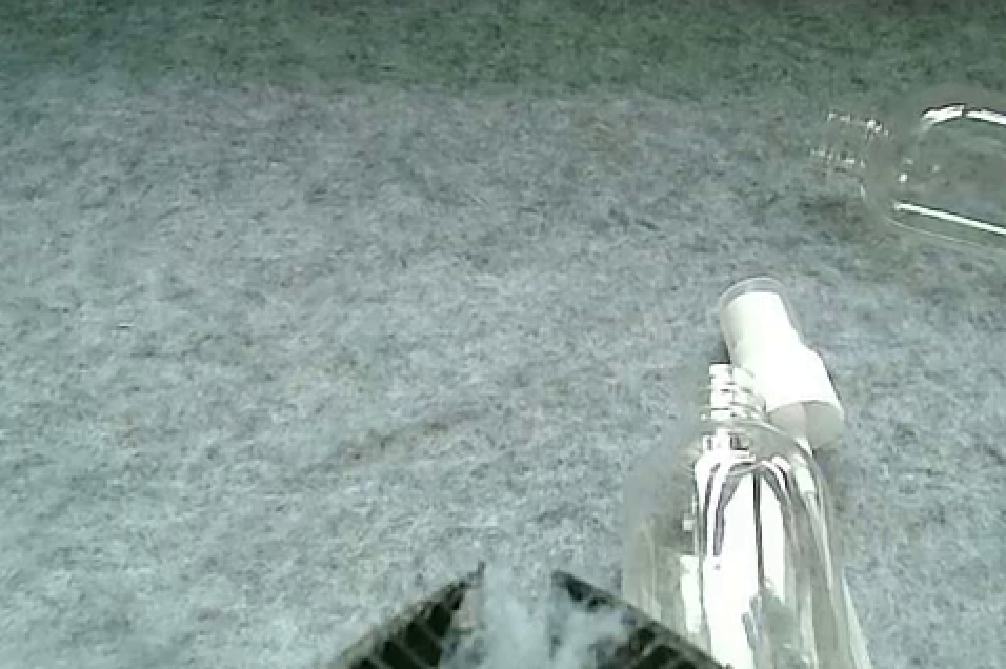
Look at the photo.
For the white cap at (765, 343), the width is 0.7 inches.
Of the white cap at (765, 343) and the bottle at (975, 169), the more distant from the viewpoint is the bottle.
